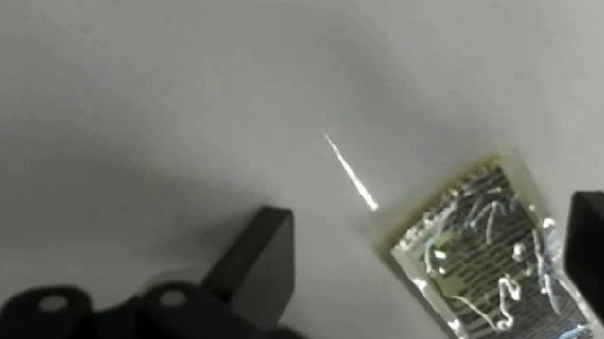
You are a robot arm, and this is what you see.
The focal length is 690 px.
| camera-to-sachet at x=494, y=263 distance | 181 millimetres |
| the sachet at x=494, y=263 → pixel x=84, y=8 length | 119 millimetres |
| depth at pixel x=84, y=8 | 123 millimetres |
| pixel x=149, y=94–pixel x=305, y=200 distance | 43 millimetres |
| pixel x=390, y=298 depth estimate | 178 millimetres |
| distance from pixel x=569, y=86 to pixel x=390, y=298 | 68 millimetres |
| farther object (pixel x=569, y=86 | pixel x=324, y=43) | Pixel x=569, y=86 |
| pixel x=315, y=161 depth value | 151 millimetres |
